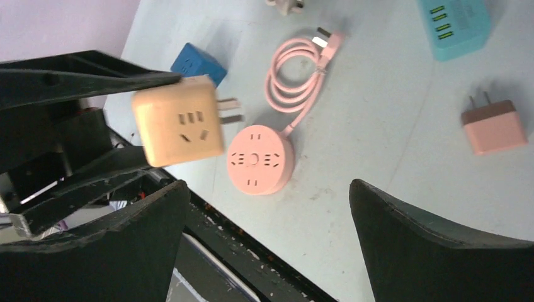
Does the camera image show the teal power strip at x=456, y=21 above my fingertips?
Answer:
Yes.
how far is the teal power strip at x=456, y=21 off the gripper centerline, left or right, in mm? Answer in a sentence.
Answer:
I need to move sideways to line up with the teal power strip at x=456, y=21, and the move is 192 millimetres to the right.
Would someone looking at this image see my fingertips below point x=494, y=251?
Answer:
No.
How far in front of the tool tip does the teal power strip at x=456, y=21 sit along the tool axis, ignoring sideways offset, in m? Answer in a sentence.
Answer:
Along where the gripper points, the separation between its tips and the teal power strip at x=456, y=21 is 0.195 metres.
